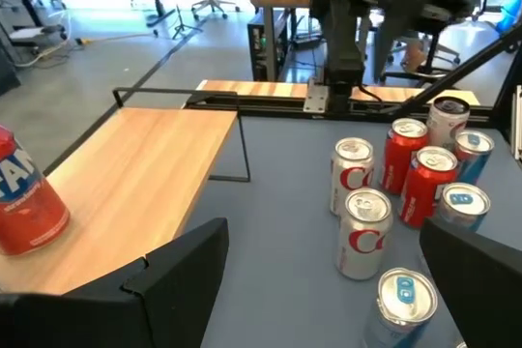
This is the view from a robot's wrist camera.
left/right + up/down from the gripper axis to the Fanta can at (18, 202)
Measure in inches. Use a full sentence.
Move the gripper 9.6 in to the left and 2.1 in down.

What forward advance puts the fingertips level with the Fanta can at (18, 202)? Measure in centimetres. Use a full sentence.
The approach depth from the fingertips to the Fanta can at (18, 202) is about 14.0 cm.

